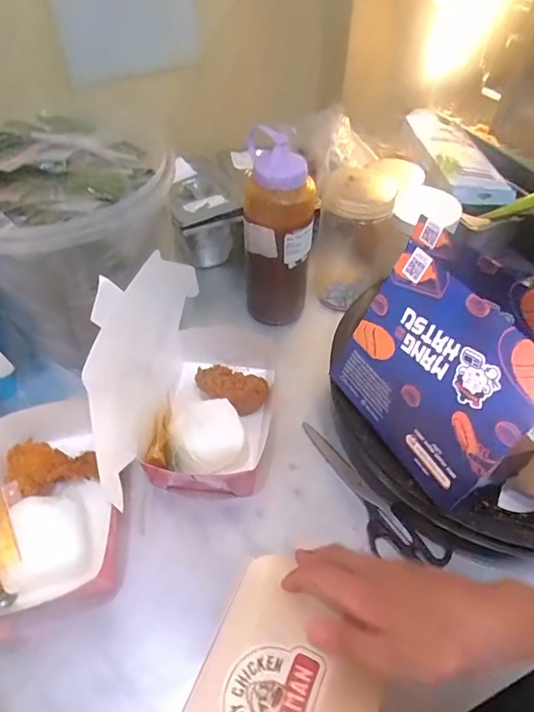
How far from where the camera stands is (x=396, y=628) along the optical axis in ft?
0.979

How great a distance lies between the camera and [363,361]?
1.530 feet

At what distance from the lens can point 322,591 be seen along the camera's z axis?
34.0 cm

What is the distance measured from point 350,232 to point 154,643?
52.7cm

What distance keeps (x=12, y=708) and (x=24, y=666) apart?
0.094 ft

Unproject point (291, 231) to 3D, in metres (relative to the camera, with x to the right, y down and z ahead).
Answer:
(0.028, -0.143, 0.551)

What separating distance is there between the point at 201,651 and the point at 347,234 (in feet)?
1.700

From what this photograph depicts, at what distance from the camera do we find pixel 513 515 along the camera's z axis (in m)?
0.442

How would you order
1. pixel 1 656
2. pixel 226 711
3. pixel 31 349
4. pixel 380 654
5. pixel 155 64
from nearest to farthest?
1. pixel 380 654
2. pixel 226 711
3. pixel 1 656
4. pixel 31 349
5. pixel 155 64

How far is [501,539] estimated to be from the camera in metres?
0.411

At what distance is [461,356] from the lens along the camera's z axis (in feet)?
1.261

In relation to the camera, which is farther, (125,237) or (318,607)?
(125,237)

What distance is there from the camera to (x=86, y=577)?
1.493 feet

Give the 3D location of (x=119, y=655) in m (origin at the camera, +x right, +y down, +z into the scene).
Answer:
(-0.125, 0.254, 0.406)

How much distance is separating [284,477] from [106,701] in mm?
249

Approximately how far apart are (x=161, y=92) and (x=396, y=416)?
0.794 metres

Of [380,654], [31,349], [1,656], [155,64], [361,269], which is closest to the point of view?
[380,654]

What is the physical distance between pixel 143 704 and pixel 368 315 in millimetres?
387

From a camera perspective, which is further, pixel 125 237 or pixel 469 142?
pixel 469 142

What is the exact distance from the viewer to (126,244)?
47.8 centimetres

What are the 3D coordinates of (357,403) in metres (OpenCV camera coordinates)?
(0.091, 0.048, 0.480)

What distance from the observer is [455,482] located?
40.3cm

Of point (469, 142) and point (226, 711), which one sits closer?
point (226, 711)
